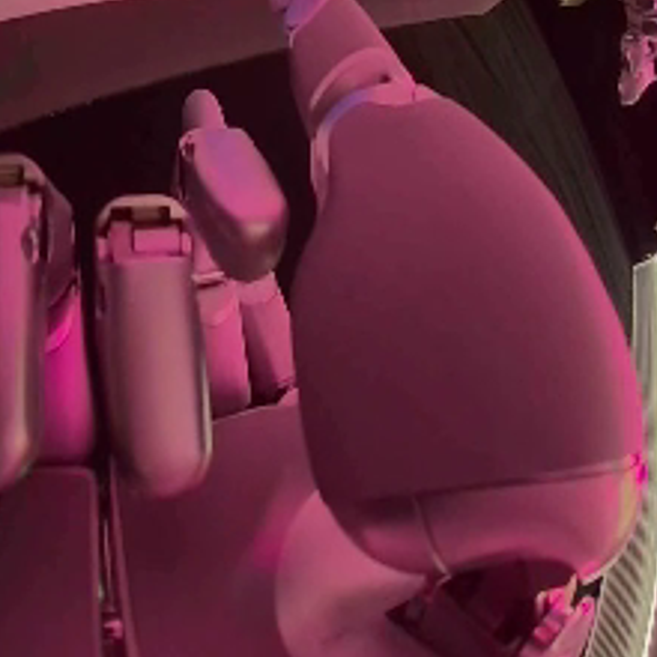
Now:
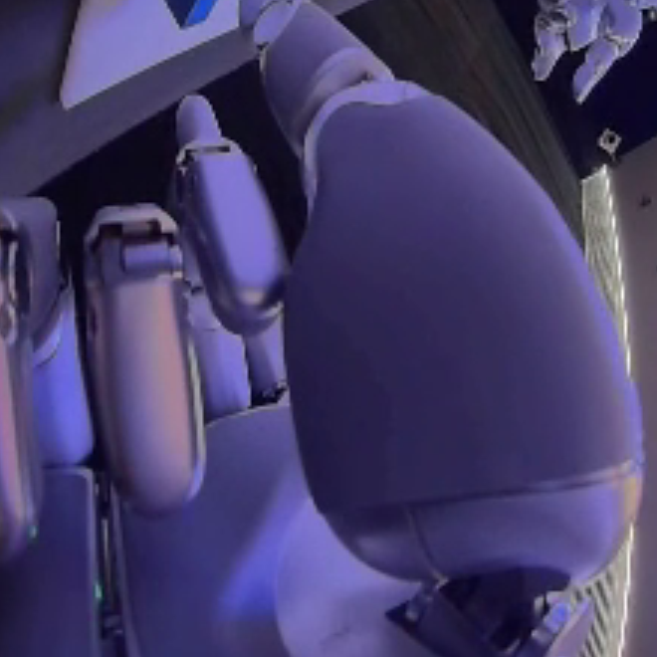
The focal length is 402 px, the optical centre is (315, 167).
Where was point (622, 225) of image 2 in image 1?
out of view
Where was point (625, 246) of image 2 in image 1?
out of view
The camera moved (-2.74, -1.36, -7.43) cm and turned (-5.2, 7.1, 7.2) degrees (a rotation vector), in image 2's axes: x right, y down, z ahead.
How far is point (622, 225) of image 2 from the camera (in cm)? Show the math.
Match in image 1: out of view, so can't triangulate
Estimated depth ≈ 216.7 cm
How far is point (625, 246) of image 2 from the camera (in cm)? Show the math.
Match in image 1: out of view, so can't triangulate
Estimated depth ≈ 202.5 cm
